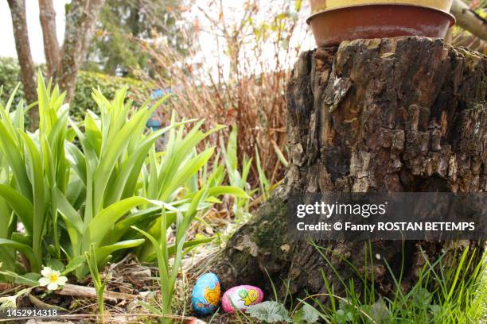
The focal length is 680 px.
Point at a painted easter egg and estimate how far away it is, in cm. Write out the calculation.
Pixel: (206, 294)
Edges: (201, 314), (210, 272)
Size in pixels = sqrt((210 - 201)**2 + (314 - 272)**2) = 43 px
Real size ~ 4.0 cm
Depth = focal length * real size / size in pixels = 680 * 4.0 / 43 = 63.3 cm
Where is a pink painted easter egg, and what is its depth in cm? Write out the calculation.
Pixel: (241, 298)
Edges: (221, 303), (262, 292)
Size in pixels = sqrt((262 - 221)**2 + (303 - 292)**2) = 42 px
Real size ~ 4.0 cm
Depth = focal length * real size / size in pixels = 680 * 4.0 / 42 = 64.8 cm
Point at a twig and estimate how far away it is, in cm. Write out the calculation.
Pixel: (91, 293)
Edges: (54, 291), (136, 297)
Size in pixels = sqrt((136 - 54)**2 + (297 - 291)**2) = 82 px
Real size ~ 7.8 cm
Depth = focal length * real size / size in pixels = 680 * 7.8 / 82 = 64.7 cm
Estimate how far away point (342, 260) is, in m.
0.62
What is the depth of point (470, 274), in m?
0.63
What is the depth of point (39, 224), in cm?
65.0
